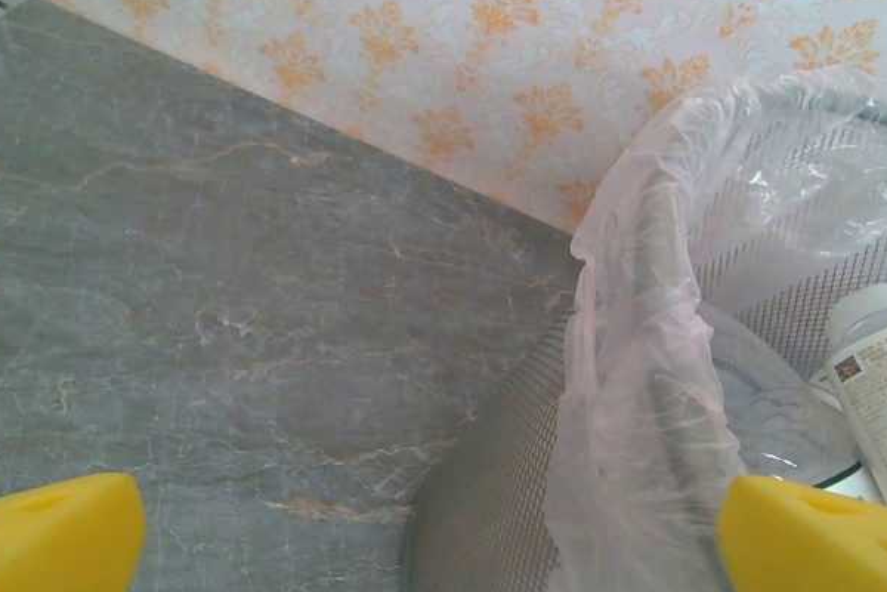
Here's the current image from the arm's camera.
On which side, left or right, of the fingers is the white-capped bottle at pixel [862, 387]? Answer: right
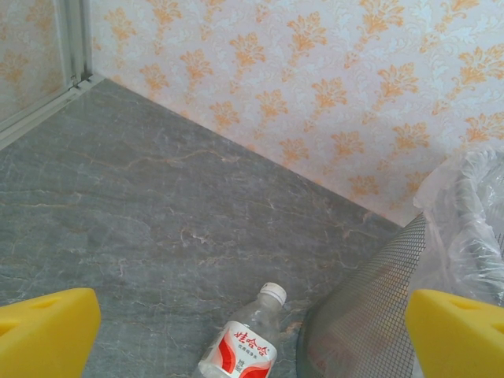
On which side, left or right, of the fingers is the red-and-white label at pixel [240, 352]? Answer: left
